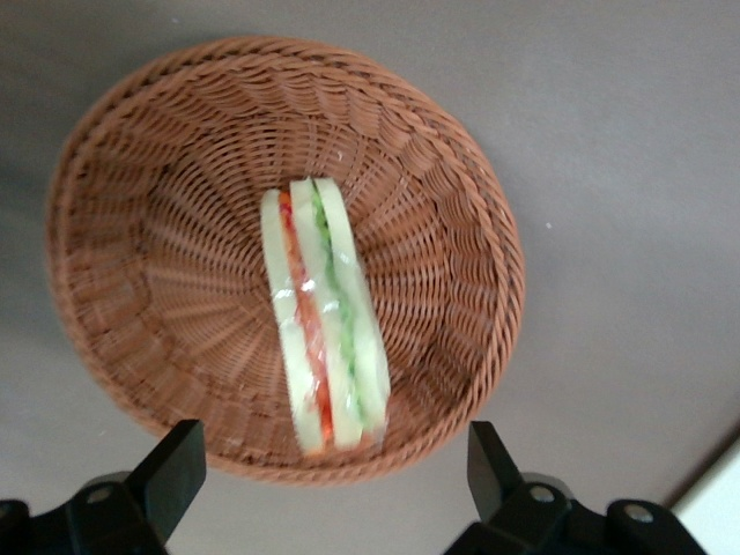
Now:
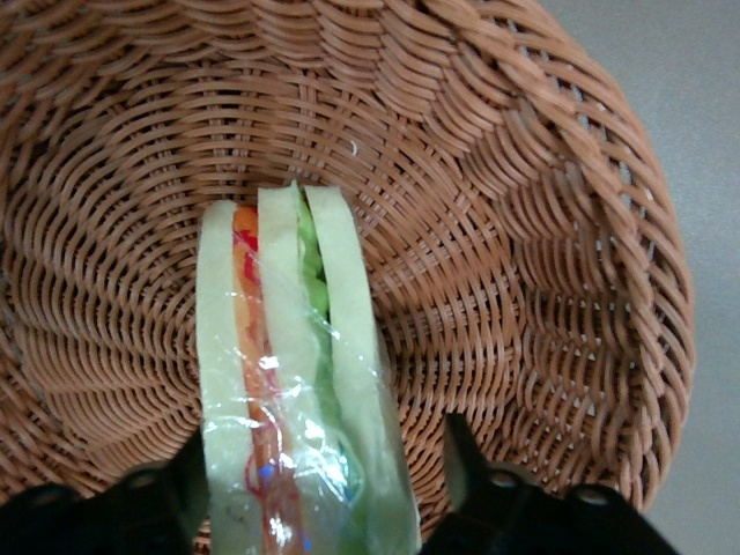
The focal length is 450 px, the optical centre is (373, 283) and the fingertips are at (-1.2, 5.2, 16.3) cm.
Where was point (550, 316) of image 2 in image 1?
[459, 243]
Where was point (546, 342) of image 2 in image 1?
[460, 260]
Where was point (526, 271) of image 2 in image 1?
[445, 219]
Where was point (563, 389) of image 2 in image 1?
[471, 286]
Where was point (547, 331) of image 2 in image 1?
[459, 251]
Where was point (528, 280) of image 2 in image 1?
[447, 224]
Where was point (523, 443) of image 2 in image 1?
[455, 326]
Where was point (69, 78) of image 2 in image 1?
[184, 130]
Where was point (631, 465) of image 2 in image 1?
[496, 329]
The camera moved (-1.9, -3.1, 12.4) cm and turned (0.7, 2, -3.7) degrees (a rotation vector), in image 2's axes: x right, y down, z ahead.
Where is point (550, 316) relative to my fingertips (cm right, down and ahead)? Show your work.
In image 1: (459, 243)
Lens distortion: small
Corrected for the turn = (459, 243) rotated by (-0.7, -2, 3.7) degrees = (445, 254)
Disparity in x = 445 - 550 = -105 px
Pixels from centre = 445 - 373 = 72 px
Depth = (focal length * move right - pixels from centre * move ahead) / disparity = (450 * (-1.9) - 72 * 12.4) / (-105) = (-855 - 892.8) / (-105) = -1747.8 / (-105) = 16.6 cm
Right of the camera = (x - centre x) * depth / focal length = (550 - 373) * 16.6 / 450 = 6.5 cm
Down from the camera = (y - centre y) * depth / focal length = (316 - 283) * 16.6 / 450 = 1.2 cm
From the fingertips = (right, down, depth) - fingertips = (6.5, 1.2, 16.6) - (-1.2, 5.2, 16.3) = (7.7, -4.0, 0.3) cm
If I closed now, would that point be between the fingertips? no
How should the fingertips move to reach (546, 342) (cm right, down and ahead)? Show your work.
In image 1: (460, 260)
Lens distortion: small
Corrected for the turn = (460, 260) rotated by (-0.7, -2, 3.7) degrees = (445, 271)
Disparity in x = 445 - 546 = -101 px
Pixels from centre = 445 - 373 = 72 px
Depth = (focal length * move right - pixels from centre * move ahead) / disparity = (450 * (-1.9) - 72 * 12.4) / (-101) = (-855 - 892.8) / (-101) = -1747.8 / (-101) = 17.3 cm
Right of the camera = (x - centre x) * depth / focal length = (546 - 373) * 17.3 / 450 = 6.7 cm
Down from the camera = (y - centre y) * depth / focal length = (342 - 283) * 17.3 / 450 = 2.3 cm
From the fingertips = (right, down, depth) - fingertips = (6.7, 2.3, 17.3) - (-1.2, 5.2, 16.3) = (7.9, -2.9, 1.0) cm
If I closed now, would that point be between the fingertips? no
